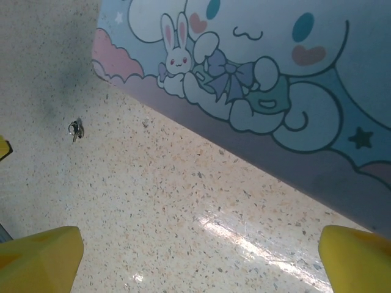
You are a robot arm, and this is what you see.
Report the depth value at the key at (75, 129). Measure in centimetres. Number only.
28.3
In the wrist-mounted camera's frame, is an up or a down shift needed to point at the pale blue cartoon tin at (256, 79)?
up
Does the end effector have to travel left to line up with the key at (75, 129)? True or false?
True.
